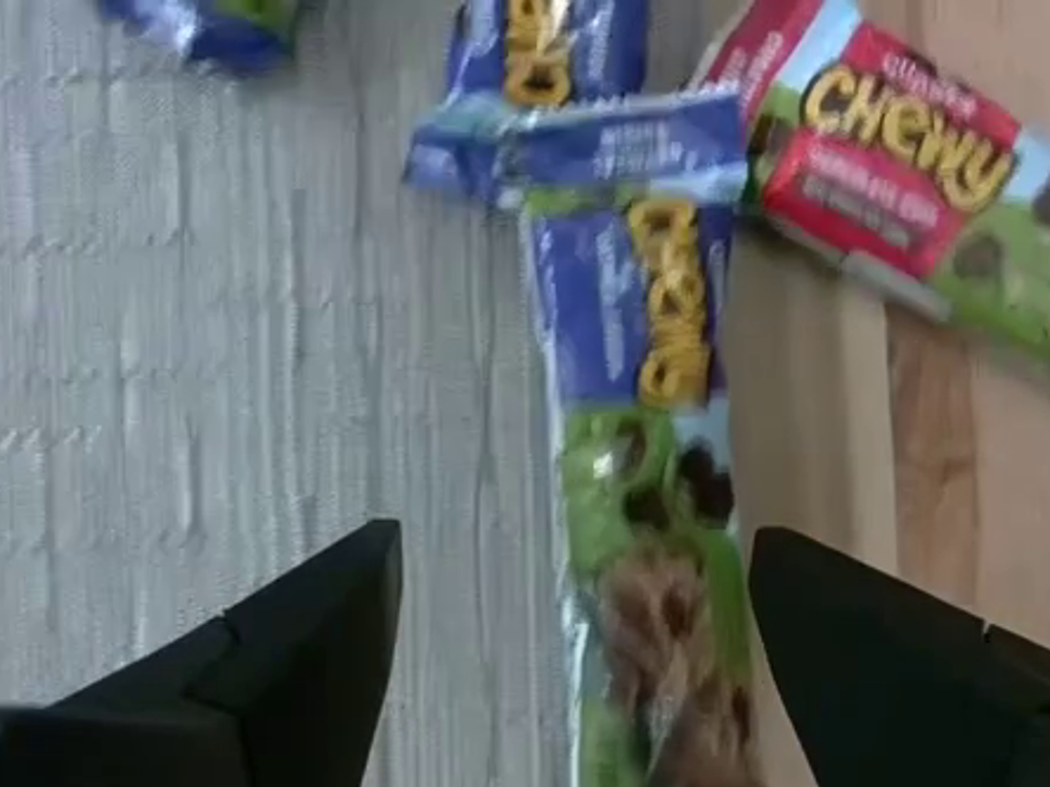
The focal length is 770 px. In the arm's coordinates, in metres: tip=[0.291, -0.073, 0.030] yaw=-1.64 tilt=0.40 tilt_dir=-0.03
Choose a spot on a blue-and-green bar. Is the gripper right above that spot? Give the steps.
Blue-and-green bar: pixel (649, 450)
Where the gripper would land: (591, 561)
Offset right in the picture ≈ 0.009 m
Offset up in the picture ≈ 0.017 m
Picture right, in the arm's axes = (cos(yaw), sin(yaw)) = (cos(-1.64), sin(-1.64)) = (-0.069, -0.998)
Picture up, in the arm's axes = (-sin(yaw), cos(yaw)) = (0.998, -0.069)
Move = offset right × picture right + offset up × picture up = 0.009 × (-0.069, -0.998) + 0.017 × (0.998, -0.069) = (0.016, -0.010) m
Goal = tip + move = (0.291, -0.073) + (0.016, -0.010) = (0.307, -0.083) m
Distance to move = √(0.016² + (-0.010)²) = 0.019 m
Lined up (within 0.02 m)? 0.019 < 0.02, so yes
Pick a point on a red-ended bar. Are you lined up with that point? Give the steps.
Red-ended bar: pixel (992, 237)
Where the gripper would land: (591, 561)
Offset right in the picture ≈ 0.065 m
Offset up in the picture ≈ 0.051 m
Picture right, in the arm's axes = (cos(yaw), sin(yaw)) = (cos(-1.64), sin(-1.64)) = (-0.069, -0.998)
Picture up, in the arm's axes = (-sin(yaw), cos(yaw)) = (0.998, -0.069)
Move = offset right × picture right + offset up × picture up = 0.065 × (-0.069, -0.998) + 0.051 × (0.998, -0.069) = (0.046, -0.068) m
Goal = tip + move = (0.291, -0.073) + (0.046, -0.068) = (0.337, -0.141) m
Distance to move = √(0.046² + (-0.068)²) = 0.082 m
Lined up (within 0.02 m)? 0.082 ≥ 0.02, so no
